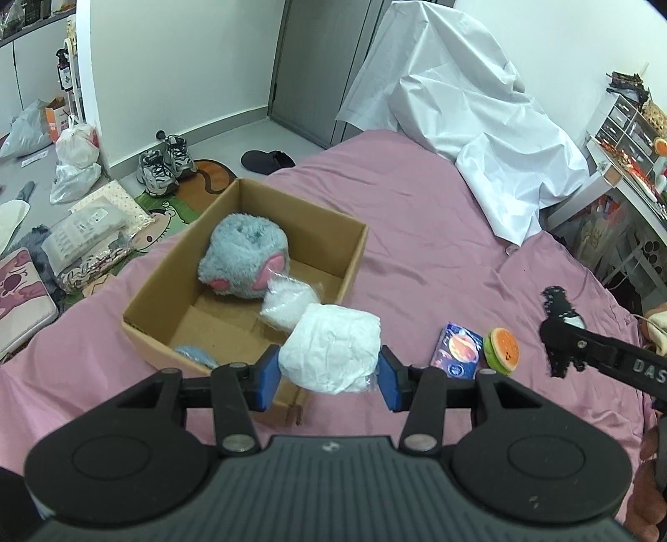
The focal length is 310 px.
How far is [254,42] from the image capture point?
43.86 inches

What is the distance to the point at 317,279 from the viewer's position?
1.207ft

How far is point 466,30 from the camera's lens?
1.919 ft

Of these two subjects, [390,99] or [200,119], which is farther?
[200,119]

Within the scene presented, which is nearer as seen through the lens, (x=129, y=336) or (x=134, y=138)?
(x=129, y=336)

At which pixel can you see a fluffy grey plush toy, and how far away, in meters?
[244,254], 0.286 meters

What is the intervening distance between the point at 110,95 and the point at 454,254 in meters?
1.23

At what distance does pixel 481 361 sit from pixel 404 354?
100 millimetres

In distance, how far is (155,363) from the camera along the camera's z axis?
9.46 inches

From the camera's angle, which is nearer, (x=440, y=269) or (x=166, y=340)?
(x=166, y=340)

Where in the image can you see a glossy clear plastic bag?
(288, 307)

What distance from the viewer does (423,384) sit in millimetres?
89

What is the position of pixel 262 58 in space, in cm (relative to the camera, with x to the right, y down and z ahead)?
(-33.0, -108.4, 122.8)

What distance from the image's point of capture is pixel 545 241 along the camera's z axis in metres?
0.53

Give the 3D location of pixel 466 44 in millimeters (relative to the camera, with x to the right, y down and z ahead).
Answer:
(359, -614, 583)

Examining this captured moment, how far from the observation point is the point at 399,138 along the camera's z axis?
2.121 feet

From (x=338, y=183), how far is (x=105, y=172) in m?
1.13

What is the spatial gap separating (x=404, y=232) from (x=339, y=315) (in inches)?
13.40

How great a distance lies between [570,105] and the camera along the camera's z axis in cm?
66.6
